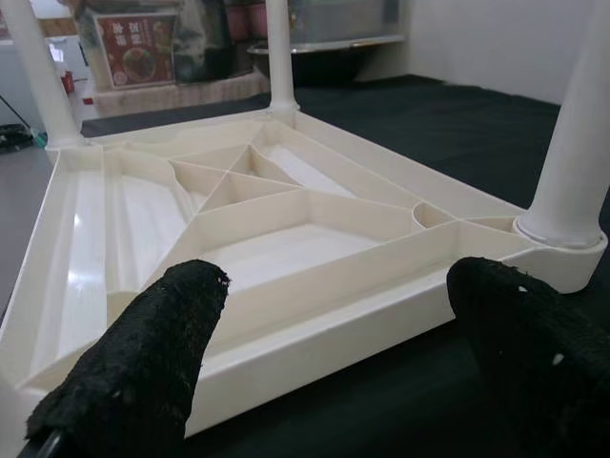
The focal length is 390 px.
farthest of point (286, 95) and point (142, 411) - Point (286, 95)
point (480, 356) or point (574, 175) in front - Point (480, 356)
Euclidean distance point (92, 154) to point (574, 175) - 49.4 centimetres
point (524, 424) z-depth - 7.0 centimetres
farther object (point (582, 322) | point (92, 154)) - Point (92, 154)
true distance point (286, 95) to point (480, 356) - 56.4 centimetres
